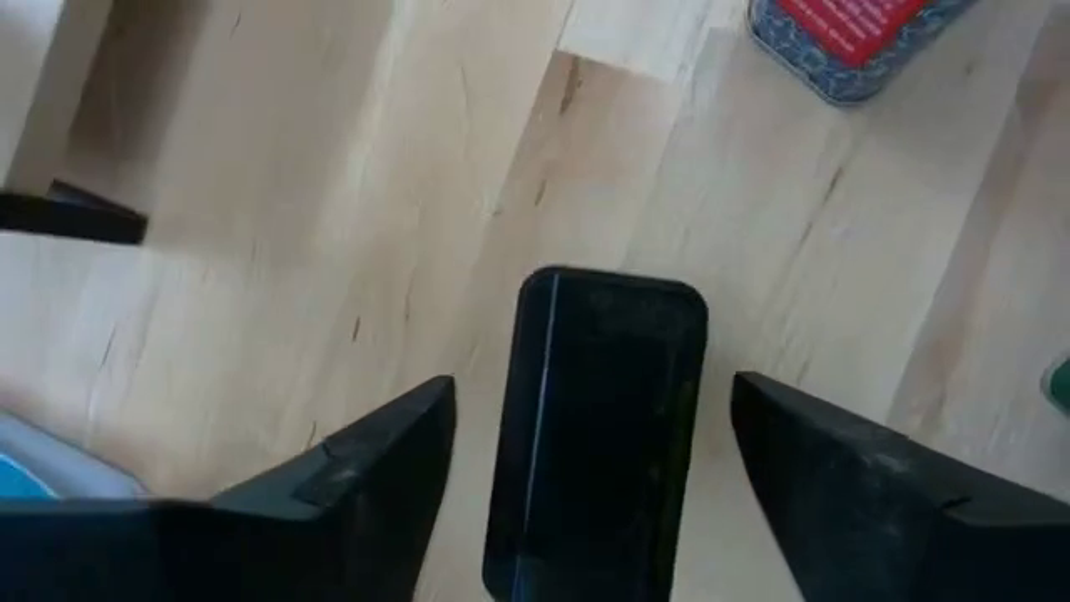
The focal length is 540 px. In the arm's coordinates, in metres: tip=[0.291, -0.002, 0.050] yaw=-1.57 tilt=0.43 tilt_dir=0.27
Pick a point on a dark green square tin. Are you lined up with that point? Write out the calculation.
Dark green square tin: pixel (611, 452)
Spot straight below the gripper: (589, 399)
Gap right in the picture ≈ 0.004 m
Gap up in the picture ≈ -0.004 m
Picture right, in the arm's axes = (cos(yaw), sin(yaw)) = (cos(-1.57), sin(-1.57)) = (0.001, -1.000)
Picture up, in the arm's axes = (-sin(yaw), cos(yaw)) = (1.000, 0.001)
Move = gap right × picture right + gap up × picture up = 0.004 × (0.001, -1.000) + (-0.004) × (1.000, 0.001) = (-0.004, -0.004) m
Target = tip + move = (0.291, -0.002) + (-0.004, -0.004) = (0.287, -0.006) m
Length of the move = √((-0.004)² + (-0.004)²) = 0.006 m
Lined up (within 0.02 m)? 0.006 < 0.02, so yes
